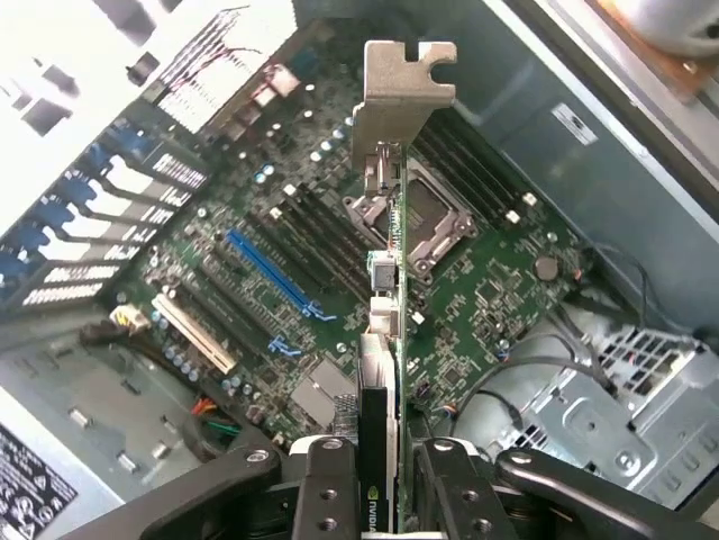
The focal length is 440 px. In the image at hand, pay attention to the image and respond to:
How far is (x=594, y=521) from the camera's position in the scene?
0.082m

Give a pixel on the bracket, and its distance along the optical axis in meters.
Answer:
(403, 91), 0.114 meters

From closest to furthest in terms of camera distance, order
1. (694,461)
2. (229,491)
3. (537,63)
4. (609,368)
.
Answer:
(229,491) < (537,63) < (694,461) < (609,368)

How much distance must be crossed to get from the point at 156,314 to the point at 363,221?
0.623 feet

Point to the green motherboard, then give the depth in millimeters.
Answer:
(506, 294), 381 millimeters

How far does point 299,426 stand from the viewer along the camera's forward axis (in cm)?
38.0

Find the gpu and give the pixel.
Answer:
(384, 339)

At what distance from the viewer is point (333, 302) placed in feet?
1.235

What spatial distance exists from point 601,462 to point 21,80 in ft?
1.819

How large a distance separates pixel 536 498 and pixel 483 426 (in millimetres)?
323

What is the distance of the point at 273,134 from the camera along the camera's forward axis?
1.196 feet

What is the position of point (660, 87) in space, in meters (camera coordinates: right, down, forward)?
(0.278, -0.173, 0.403)

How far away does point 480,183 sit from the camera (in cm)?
37.5

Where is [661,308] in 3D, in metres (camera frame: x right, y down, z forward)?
(0.256, 0.028, 0.370)

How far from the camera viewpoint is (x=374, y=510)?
0.395 ft

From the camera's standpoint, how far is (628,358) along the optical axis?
1.177ft

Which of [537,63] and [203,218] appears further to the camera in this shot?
[203,218]

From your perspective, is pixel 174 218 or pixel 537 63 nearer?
pixel 537 63

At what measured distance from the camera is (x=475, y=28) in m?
0.266

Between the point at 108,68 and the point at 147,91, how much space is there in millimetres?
208
